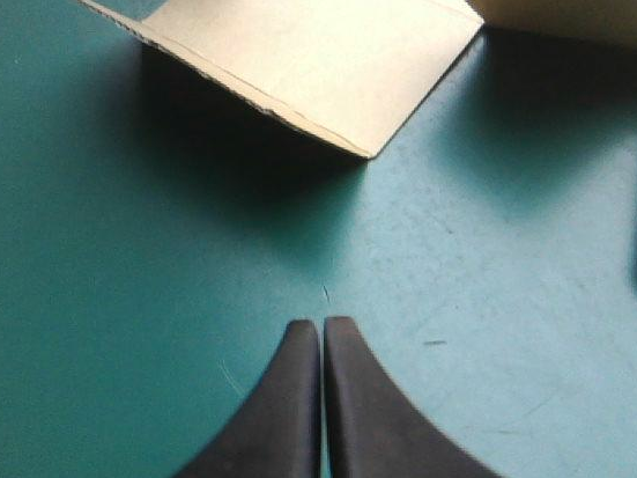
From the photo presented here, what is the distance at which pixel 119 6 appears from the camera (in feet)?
1.169

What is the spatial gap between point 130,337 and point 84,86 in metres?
0.160

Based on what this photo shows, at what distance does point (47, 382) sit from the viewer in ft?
0.833

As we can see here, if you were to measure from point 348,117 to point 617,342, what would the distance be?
0.157m

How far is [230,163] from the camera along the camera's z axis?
0.292m

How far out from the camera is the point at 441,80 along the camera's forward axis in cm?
29.6

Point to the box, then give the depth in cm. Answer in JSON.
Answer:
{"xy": [296, 49], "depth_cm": 31.7}

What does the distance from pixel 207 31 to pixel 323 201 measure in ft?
0.450

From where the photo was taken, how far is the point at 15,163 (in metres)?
0.312

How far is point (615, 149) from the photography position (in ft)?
0.868

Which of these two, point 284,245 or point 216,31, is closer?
point 284,245

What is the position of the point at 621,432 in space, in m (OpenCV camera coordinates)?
(0.110, 0.070, 0.214)

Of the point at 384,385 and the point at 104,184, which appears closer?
the point at 384,385

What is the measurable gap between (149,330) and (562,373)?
0.566 feet

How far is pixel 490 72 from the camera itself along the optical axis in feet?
0.964

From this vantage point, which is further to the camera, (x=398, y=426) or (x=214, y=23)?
(x=214, y=23)

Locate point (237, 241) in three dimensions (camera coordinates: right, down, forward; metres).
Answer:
(-0.038, 0.001, 0.272)

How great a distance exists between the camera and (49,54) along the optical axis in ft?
1.138
